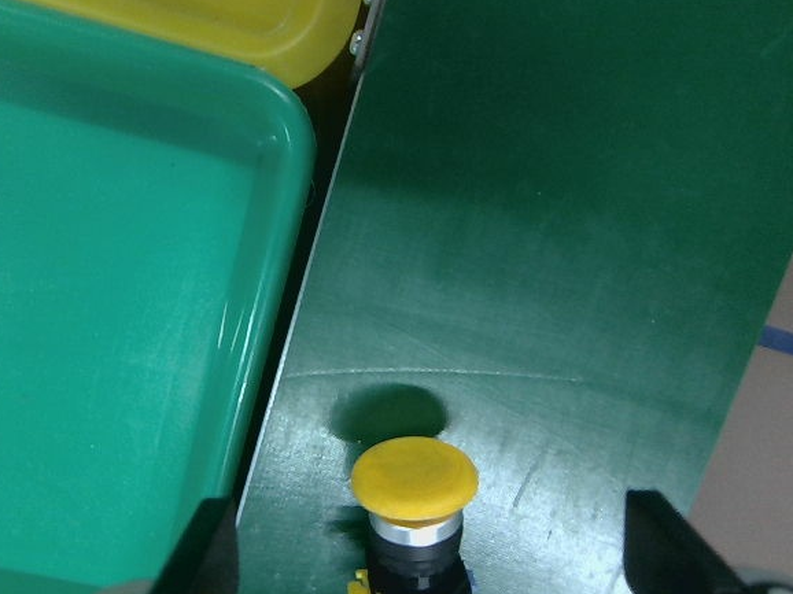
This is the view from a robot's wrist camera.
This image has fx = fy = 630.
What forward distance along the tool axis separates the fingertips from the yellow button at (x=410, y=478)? 35 mm
